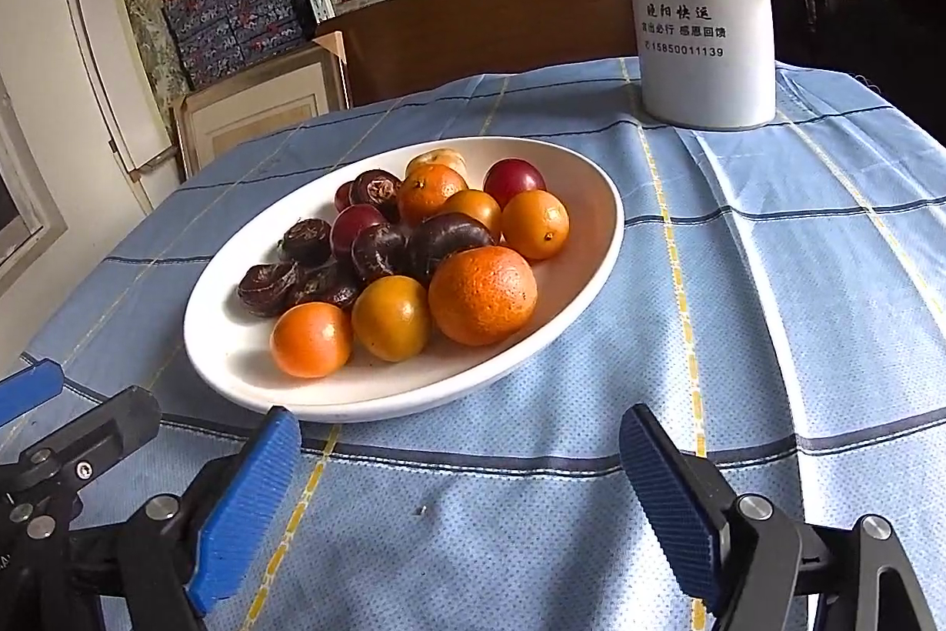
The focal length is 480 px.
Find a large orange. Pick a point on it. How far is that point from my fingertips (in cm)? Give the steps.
Where the fingertips would meet: at (466, 415), depth ≈ 12.9 cm
Large orange: at (484, 294), depth ≈ 18.7 cm
Forward = object depth - fingertip depth = 18.7 - 12.9 = 5.8 cm
Right of the fingertips ≈ 0.7 cm
Down from the fingertips ≈ -3.3 cm
Distance = √(forward² + right² + down²) = √(5.8² + 0.7² + (-3.3)²) = 6.7 cm
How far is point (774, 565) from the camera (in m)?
0.053
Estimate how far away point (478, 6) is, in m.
1.047
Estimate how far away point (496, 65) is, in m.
1.119
